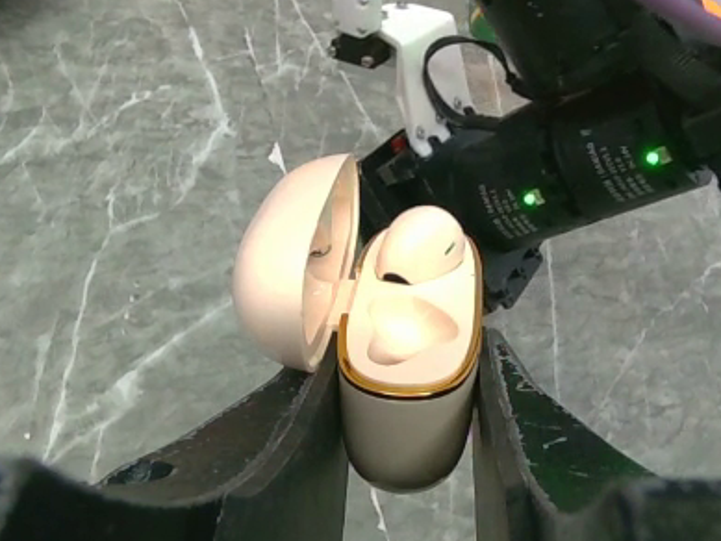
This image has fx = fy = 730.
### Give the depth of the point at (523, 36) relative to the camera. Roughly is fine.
27 centimetres

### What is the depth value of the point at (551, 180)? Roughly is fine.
30 centimetres

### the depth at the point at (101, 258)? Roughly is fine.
40 centimetres

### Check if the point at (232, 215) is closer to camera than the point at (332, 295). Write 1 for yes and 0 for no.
0

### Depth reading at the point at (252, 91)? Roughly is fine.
52 centimetres

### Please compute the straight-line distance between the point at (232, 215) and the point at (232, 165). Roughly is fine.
4 centimetres

